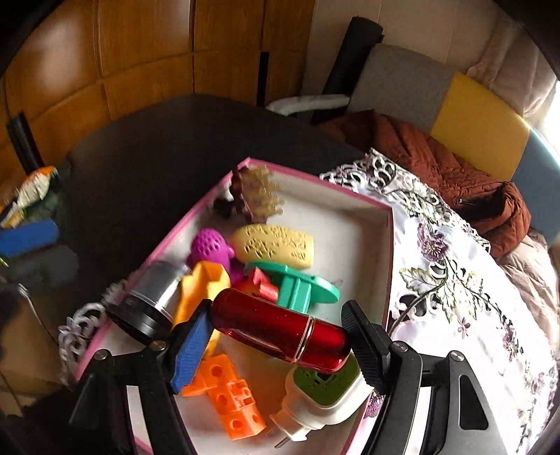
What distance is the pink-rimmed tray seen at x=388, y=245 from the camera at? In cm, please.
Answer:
19.4 cm.
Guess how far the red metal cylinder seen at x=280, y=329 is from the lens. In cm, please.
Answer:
9.4 cm.
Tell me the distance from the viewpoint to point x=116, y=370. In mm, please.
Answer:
55 mm.
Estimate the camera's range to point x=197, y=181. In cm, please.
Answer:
27.0 cm.
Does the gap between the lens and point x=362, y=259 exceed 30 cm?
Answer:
No.
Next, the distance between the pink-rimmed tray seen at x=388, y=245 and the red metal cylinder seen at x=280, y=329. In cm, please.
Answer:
15.2 cm.
